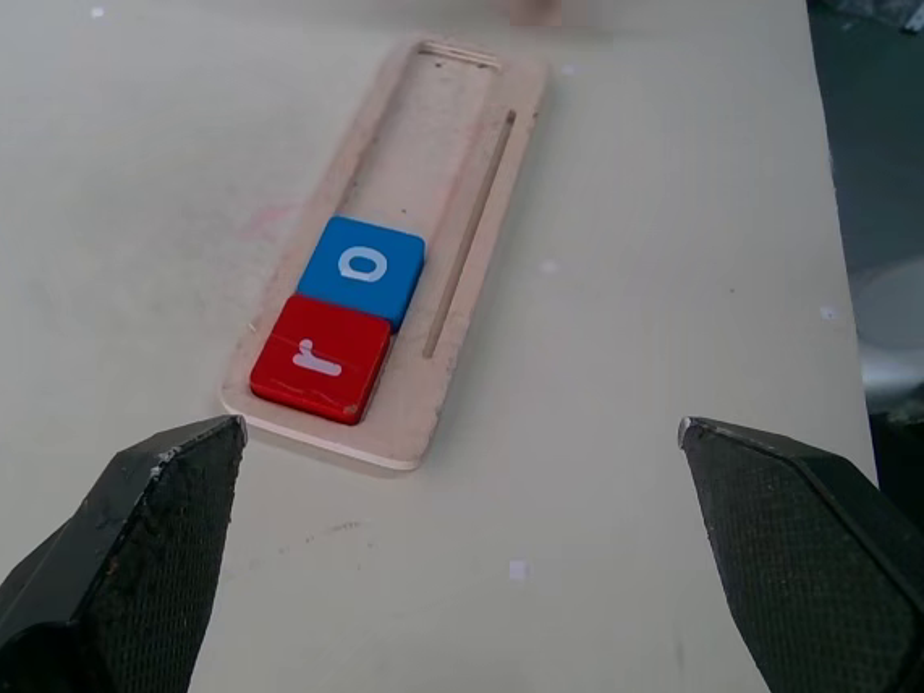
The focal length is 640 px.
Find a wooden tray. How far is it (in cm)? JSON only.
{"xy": [426, 165], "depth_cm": 22.2}
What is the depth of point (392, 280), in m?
0.19
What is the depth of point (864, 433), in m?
0.18
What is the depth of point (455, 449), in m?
0.18
